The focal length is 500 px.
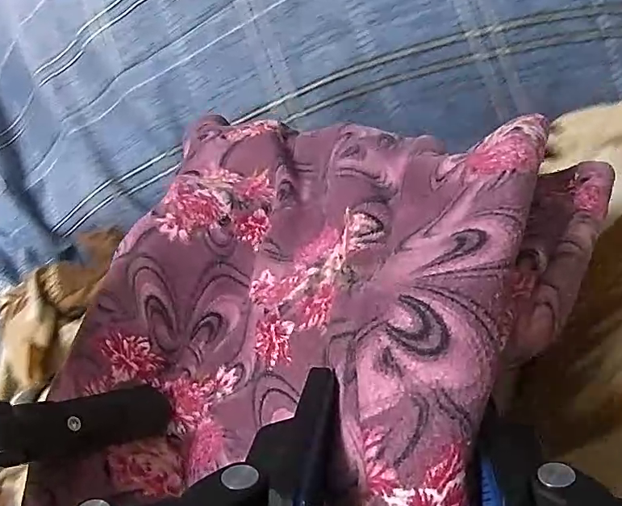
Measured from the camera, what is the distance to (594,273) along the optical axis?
19.6 cm

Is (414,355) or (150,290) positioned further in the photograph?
(150,290)

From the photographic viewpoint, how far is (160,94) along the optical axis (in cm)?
39.7

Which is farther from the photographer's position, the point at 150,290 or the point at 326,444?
the point at 150,290

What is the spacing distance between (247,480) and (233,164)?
5.86 inches

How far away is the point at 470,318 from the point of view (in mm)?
100

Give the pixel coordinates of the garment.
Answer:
(333, 282)

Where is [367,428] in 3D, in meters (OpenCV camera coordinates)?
(0.011, 0.036, 0.099)

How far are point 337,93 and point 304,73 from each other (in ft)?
0.09

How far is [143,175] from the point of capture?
449mm

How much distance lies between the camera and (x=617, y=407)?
0.15 m

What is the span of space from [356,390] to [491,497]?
0.04m

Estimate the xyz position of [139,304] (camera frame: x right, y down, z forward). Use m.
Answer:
(-0.062, 0.018, 0.173)

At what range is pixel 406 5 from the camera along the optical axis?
0.28 metres

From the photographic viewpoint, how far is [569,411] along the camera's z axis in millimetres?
157

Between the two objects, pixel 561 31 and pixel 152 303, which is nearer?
pixel 152 303

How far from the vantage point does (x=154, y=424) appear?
0.16 meters

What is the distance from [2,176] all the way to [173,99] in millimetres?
312
